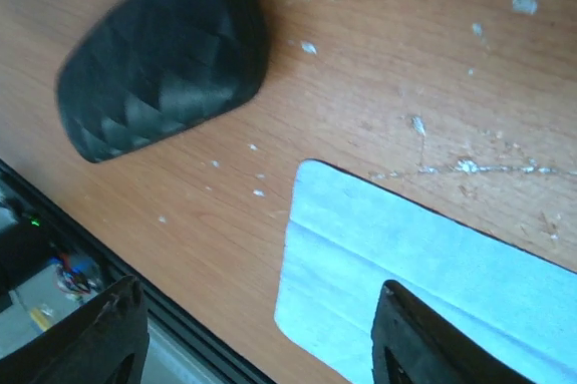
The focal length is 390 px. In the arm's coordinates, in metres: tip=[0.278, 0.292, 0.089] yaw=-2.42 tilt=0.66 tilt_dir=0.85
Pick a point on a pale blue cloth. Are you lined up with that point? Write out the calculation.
Pale blue cloth: at (357, 236)
Going straight down, the gripper lands at: (390, 156)
Offset right in the image ≈ -0.008 m
Offset up in the image ≈ -0.045 m
Image right, in the arm's axes = (cos(yaw), sin(yaw)) = (cos(-2.42), sin(-2.42)) = (-0.751, -0.661)
Image up, in the arm's axes = (-sin(yaw), cos(yaw)) = (0.661, -0.751)
Move = offset right × image right + offset up × image up = -0.008 × (-0.751, -0.661) + (-0.045) × (0.661, -0.751) = (-0.024, 0.039) m
New position = tip + move = (0.278, 0.292) + (-0.024, 0.039) = (0.254, 0.331) m
Length of the move = √((-0.024)² + 0.039²) = 0.046 m
Lined up (within 0.02 m)? 0.046 ≥ 0.02, so no
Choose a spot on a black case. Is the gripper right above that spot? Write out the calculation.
Black case: at (177, 55)
Going straight down, the gripper lands at: (390, 156)
Offset right in the image ≈ -0.070 m
Offset up in the image ≈ 0.035 m
Image right, in the arm's axes = (cos(yaw), sin(yaw)) = (cos(-2.42), sin(-2.42)) = (-0.751, -0.661)
Image up, in the arm's axes = (-sin(yaw), cos(yaw)) = (0.661, -0.751)
Move = offset right × image right + offset up × image up = -0.070 × (-0.751, -0.661) + 0.035 × (0.661, -0.751) = (0.076, 0.020) m
New position = tip + move = (0.278, 0.292) + (0.076, 0.020) = (0.354, 0.312) m
Length of the move = √(0.076² + 0.020²) = 0.079 m
Lined up (within 0.02 m)? 0.079 ≥ 0.02, so no
